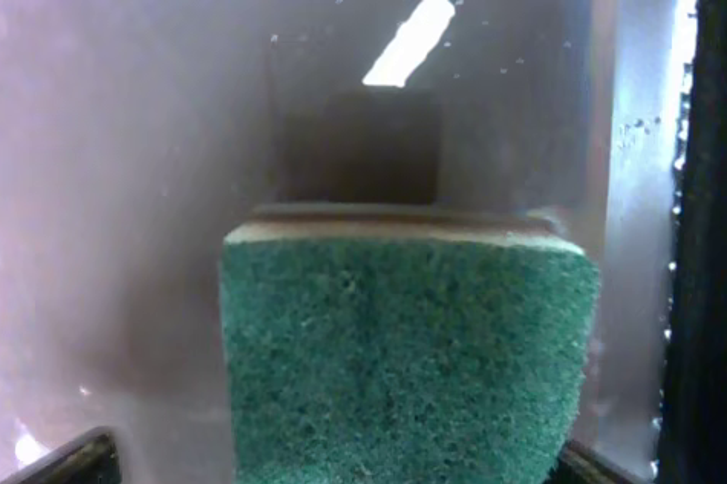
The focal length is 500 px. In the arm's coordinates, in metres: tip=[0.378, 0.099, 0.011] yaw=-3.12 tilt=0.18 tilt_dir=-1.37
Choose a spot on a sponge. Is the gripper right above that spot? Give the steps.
Sponge: at (409, 320)
Spot straight below the gripper: (323, 456)
Offset right in the picture ≈ 0.013 m
Offset up in the picture ≈ 0.034 m
Picture right, in the arm's axes = (cos(yaw), sin(yaw)) = (cos(-3.12), sin(-3.12)) = (-1.000, -0.022)
Picture up, in the arm's axes = (-sin(yaw), cos(yaw)) = (0.022, -1.000)
Move = offset right × picture right + offset up × picture up = 0.013 × (-1.000, -0.022) + 0.034 × (0.022, -1.000) = (-0.012, -0.034) m
Target = tip + move = (0.378, 0.099) + (-0.012, -0.034) = (0.366, 0.065) m
Distance to move = √((-0.012)² + (-0.034)²) = 0.036 m
Lined up (within 0.02 m)? 0.036 ≥ 0.02, so no
